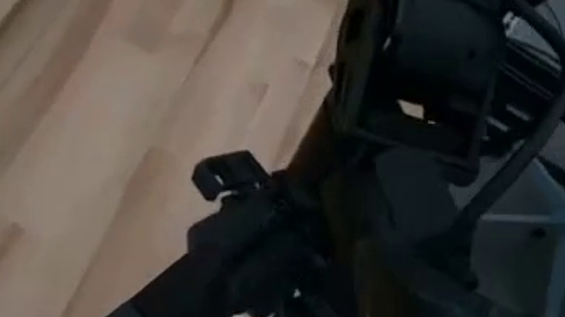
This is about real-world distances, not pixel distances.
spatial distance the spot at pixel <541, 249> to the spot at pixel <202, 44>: 1764mm
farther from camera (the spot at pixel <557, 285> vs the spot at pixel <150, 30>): the spot at pixel <557, 285>
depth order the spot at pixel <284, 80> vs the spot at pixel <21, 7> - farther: the spot at pixel <284, 80>
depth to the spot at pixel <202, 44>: 643mm
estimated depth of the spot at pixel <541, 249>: 1982mm
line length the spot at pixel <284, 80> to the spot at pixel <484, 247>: 1444mm
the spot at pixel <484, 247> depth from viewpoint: 1871mm
